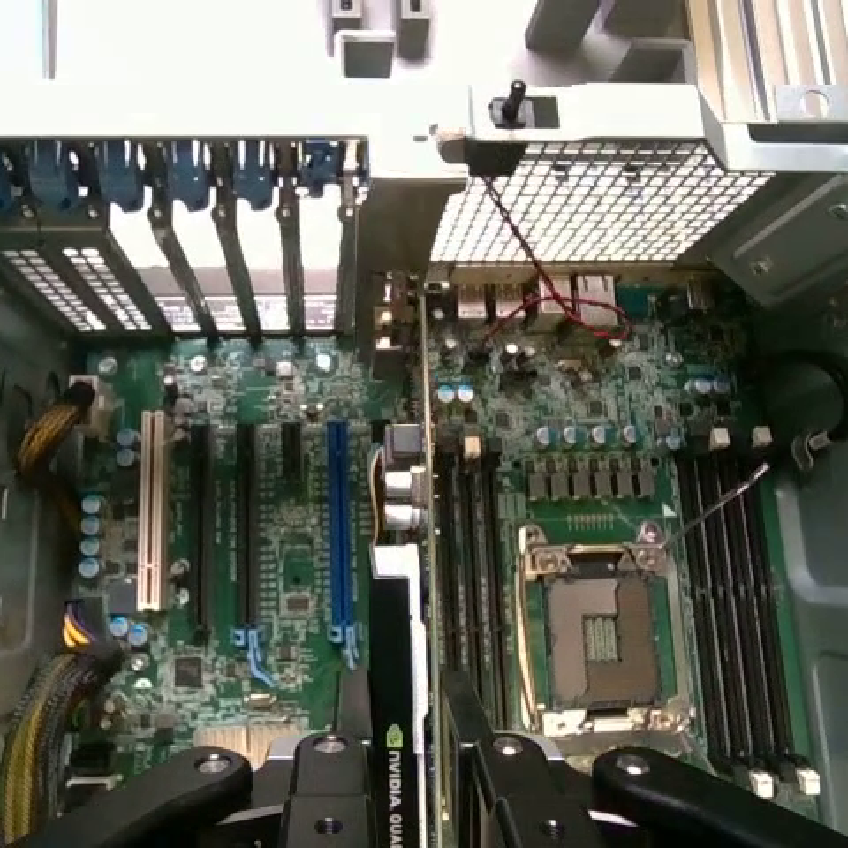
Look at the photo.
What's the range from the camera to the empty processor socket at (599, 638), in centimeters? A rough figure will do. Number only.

31

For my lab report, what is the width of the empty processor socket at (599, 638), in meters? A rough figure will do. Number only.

0.05

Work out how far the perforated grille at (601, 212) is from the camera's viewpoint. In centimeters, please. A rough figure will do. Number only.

26

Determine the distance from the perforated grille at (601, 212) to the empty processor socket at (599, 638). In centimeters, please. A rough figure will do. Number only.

18

